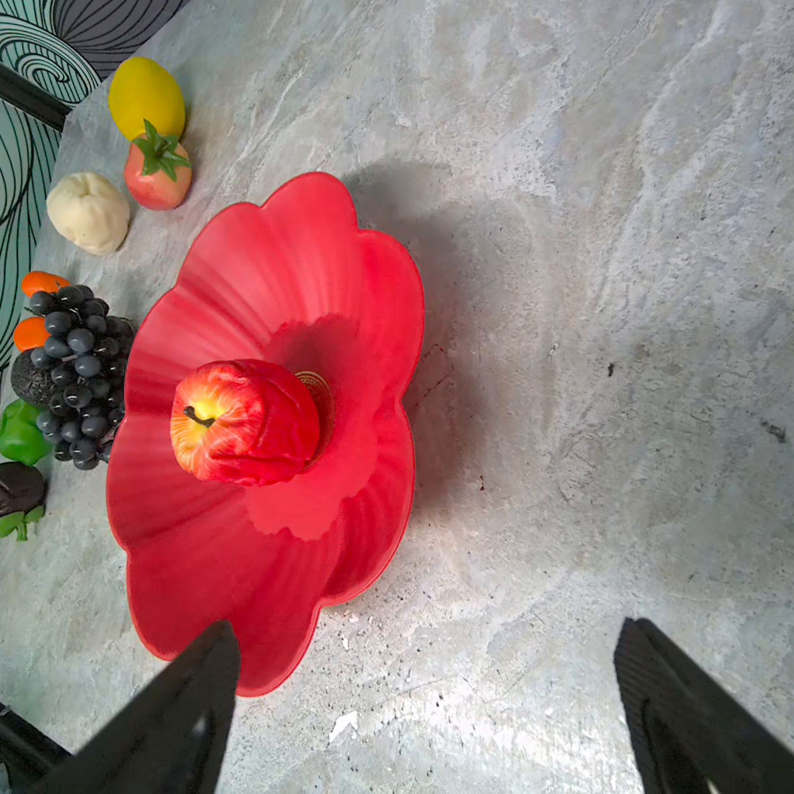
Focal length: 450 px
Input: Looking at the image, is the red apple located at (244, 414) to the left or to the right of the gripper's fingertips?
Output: Left
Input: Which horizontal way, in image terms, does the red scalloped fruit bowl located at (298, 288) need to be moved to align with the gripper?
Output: Right
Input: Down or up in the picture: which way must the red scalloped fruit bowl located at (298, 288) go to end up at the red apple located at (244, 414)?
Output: Down
